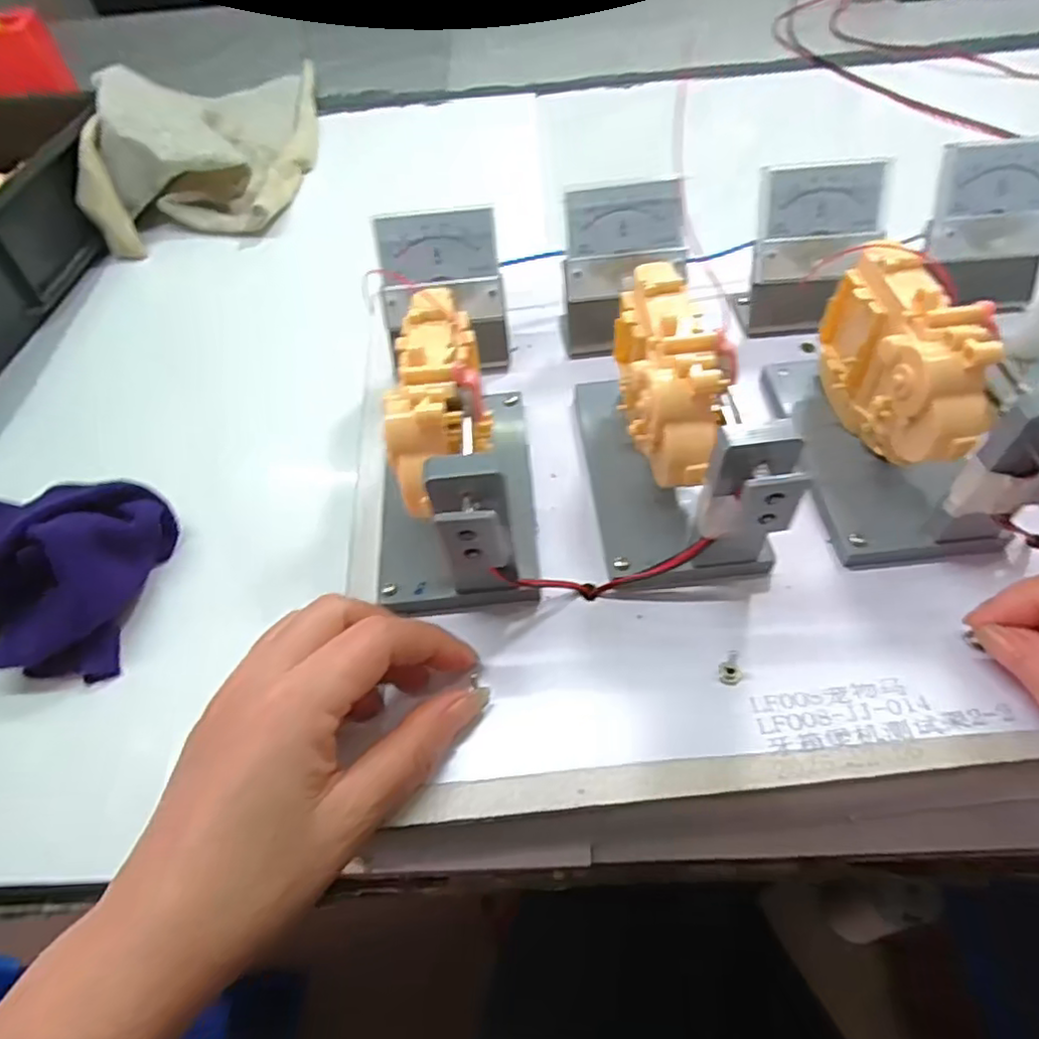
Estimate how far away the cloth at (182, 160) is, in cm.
65.9
